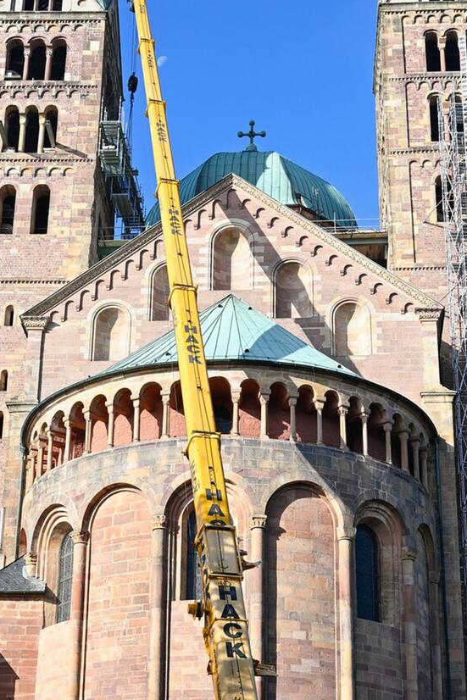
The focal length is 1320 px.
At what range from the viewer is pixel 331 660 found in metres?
32.4

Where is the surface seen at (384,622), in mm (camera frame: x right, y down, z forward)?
(3989, 7198, 34445)

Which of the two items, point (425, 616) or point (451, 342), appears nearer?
point (425, 616)

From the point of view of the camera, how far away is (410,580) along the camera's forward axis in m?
35.2

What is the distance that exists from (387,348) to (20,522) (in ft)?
41.1

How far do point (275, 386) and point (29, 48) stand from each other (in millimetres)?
29641

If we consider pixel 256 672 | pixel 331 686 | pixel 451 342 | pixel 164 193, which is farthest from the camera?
pixel 451 342

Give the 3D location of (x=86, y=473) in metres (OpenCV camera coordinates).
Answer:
(-3.97, 3.32, 35.46)

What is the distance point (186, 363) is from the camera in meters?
31.5

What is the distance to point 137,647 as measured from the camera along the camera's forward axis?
106ft

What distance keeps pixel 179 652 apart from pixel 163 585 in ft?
5.83

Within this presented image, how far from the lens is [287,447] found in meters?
34.4

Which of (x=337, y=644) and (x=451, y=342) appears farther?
(x=451, y=342)

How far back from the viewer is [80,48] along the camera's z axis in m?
58.8

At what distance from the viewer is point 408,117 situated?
55665 millimetres

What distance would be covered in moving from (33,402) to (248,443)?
30.7 feet

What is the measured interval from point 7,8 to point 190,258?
22810 mm

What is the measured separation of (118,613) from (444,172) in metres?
25.6

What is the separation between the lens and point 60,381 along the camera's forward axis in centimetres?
4131

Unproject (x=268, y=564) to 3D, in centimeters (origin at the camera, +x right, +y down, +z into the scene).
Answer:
(88, 542, 3309)

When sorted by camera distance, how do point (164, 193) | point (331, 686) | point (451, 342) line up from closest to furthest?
point (331, 686) < point (164, 193) < point (451, 342)

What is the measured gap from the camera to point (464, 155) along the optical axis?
50.4m

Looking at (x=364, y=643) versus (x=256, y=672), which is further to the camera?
(x=364, y=643)
